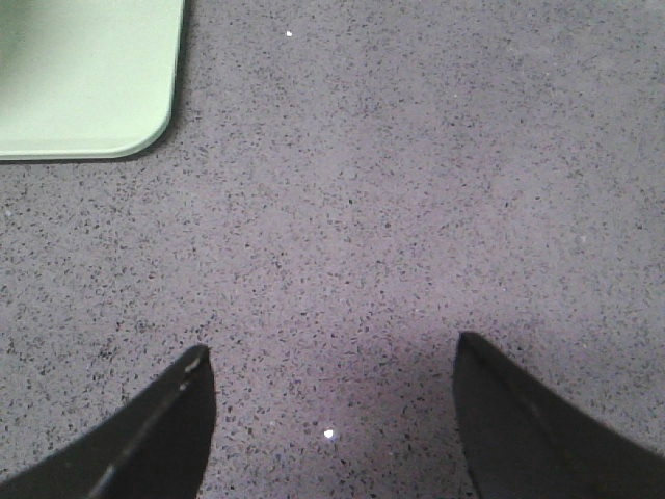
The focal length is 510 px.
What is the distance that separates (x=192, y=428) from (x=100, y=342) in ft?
0.658

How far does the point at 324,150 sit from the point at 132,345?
0.160 m

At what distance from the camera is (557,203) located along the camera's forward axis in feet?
1.011

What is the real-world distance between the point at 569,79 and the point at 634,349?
0.606ft

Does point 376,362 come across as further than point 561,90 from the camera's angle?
No

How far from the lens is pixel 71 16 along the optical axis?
37.1 cm

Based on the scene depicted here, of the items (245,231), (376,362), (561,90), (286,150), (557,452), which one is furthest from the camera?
(561,90)

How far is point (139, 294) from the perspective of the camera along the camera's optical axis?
282 millimetres

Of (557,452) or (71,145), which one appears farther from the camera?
(71,145)

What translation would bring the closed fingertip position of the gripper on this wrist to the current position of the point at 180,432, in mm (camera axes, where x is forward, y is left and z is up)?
(-28, 29, -2)

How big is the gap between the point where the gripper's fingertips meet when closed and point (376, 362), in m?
0.155

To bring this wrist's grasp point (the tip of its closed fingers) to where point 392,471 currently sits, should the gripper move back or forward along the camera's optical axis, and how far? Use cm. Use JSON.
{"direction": "forward", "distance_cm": 12.7}

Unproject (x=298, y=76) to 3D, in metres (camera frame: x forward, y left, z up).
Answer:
(0.351, 0.021, 0.110)

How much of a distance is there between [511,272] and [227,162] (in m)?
0.182

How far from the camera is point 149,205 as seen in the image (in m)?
0.306

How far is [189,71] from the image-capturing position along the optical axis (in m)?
0.352

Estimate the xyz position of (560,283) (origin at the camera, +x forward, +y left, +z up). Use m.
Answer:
(0.286, -0.128, -0.025)

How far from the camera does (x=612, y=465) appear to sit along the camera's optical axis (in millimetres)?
65

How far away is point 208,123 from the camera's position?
0.333 m

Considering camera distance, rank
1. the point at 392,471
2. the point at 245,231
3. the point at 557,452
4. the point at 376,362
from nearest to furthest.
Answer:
the point at 557,452 → the point at 392,471 → the point at 376,362 → the point at 245,231

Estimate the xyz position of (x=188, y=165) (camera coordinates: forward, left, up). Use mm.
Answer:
(319, 87, 45)

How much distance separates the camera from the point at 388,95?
34.4 centimetres

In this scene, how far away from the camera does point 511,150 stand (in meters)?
0.325

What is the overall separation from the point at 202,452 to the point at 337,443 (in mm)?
162

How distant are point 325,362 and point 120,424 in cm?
19.1

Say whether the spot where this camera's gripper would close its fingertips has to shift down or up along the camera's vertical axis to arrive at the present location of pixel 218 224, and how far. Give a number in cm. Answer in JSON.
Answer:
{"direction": "up", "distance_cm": 4.0}

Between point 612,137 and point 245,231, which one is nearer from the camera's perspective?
point 245,231
